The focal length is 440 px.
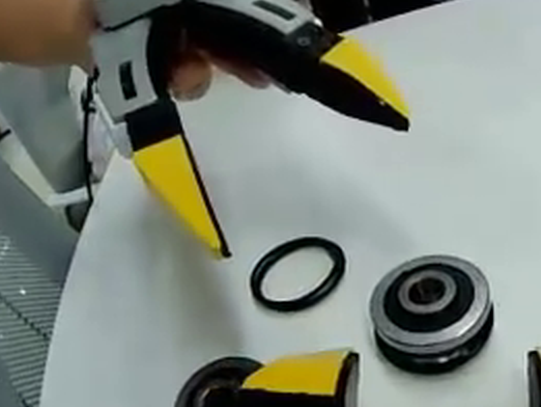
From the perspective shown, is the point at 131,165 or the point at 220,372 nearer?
the point at 220,372

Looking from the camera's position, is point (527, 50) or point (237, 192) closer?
point (237, 192)

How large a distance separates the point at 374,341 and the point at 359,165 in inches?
5.32

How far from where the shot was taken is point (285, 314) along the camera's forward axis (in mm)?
187

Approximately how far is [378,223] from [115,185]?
0.273 m

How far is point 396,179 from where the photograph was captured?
9.35 inches

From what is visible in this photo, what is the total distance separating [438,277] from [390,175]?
0.109 m

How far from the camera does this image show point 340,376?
0.099m

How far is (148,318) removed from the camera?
8.65 inches

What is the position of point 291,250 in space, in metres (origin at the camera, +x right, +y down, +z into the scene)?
(0.010, 0.023, 0.221)

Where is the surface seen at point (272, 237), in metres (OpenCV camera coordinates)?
(0.001, 0.018, 0.237)

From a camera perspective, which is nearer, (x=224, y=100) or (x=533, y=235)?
(x=533, y=235)

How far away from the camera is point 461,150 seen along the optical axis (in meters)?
0.237

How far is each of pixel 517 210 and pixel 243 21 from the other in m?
0.160

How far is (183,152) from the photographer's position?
0.162 meters

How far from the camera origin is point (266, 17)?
0.203m

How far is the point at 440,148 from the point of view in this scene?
248mm
